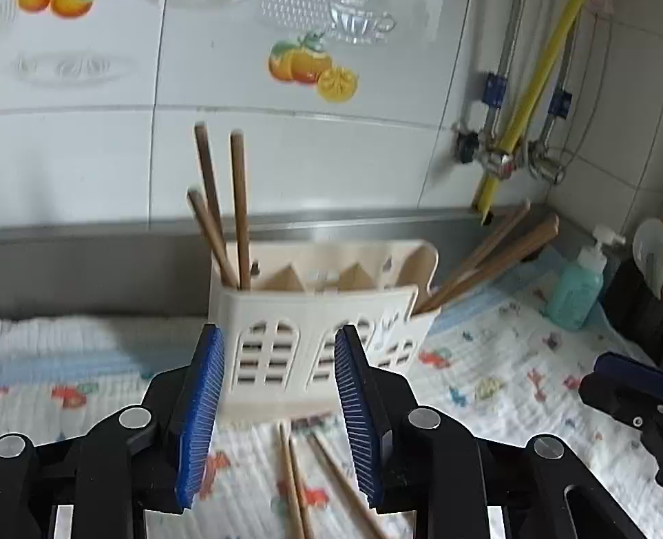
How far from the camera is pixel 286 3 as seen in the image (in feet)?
1.049

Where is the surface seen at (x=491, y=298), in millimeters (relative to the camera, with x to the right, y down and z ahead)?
(242, 46, 607)

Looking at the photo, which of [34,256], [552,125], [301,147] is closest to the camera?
[34,256]

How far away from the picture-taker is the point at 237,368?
312 mm

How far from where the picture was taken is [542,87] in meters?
0.476

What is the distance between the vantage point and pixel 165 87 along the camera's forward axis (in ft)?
1.031

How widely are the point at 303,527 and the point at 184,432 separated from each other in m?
0.256

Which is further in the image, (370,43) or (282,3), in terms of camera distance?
(370,43)

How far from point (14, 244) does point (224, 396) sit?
226 millimetres

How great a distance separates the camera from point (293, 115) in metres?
0.389

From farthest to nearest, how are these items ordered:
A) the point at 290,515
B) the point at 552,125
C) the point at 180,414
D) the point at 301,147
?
the point at 552,125
the point at 301,147
the point at 290,515
the point at 180,414

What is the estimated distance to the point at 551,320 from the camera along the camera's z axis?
0.591m

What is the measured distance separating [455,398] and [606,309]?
1.184ft

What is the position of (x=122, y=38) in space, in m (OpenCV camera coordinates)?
(-0.163, -0.184, 0.272)

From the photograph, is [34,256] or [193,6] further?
[34,256]

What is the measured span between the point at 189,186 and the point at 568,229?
0.613m

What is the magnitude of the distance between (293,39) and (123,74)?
6.13 inches

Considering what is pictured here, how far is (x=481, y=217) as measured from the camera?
0.581 meters

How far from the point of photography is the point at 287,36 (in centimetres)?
34.0

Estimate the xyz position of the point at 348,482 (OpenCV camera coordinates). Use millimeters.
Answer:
(17, 171, 312)

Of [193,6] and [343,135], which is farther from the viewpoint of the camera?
[343,135]

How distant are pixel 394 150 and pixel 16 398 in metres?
0.467

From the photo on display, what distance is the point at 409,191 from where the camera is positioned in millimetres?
519
